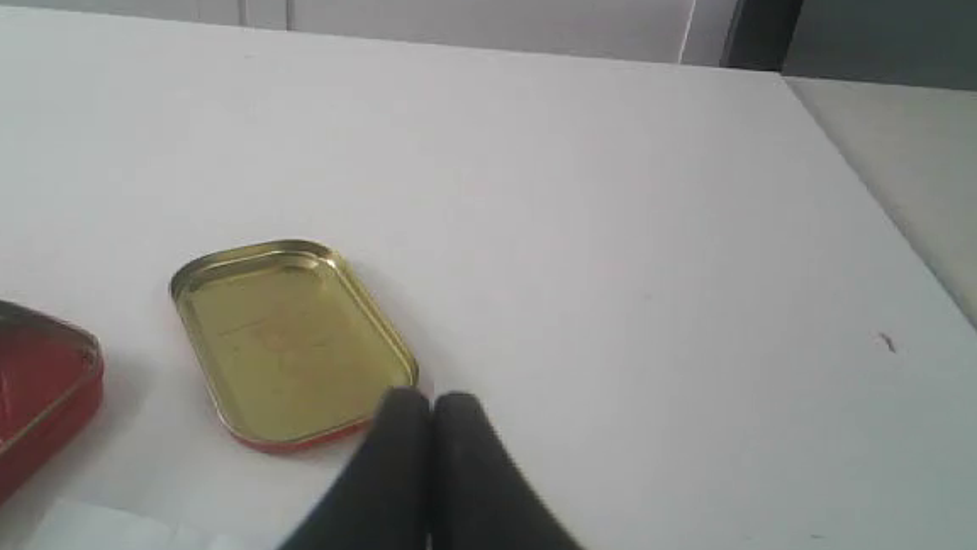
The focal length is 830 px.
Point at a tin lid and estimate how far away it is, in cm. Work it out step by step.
Position in the image: (301, 355)
Endpoints: (204, 373), (376, 305)
Size in the image = √((376 - 204)² + (373 - 305)²) = 185 px
True size ≈ 8.9 cm
Distance from the camera = focal length · true size / size in the image = 830 · 8.9 / 185 = 39.9 cm
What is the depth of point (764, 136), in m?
0.616
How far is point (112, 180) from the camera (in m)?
0.519
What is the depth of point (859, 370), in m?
0.405
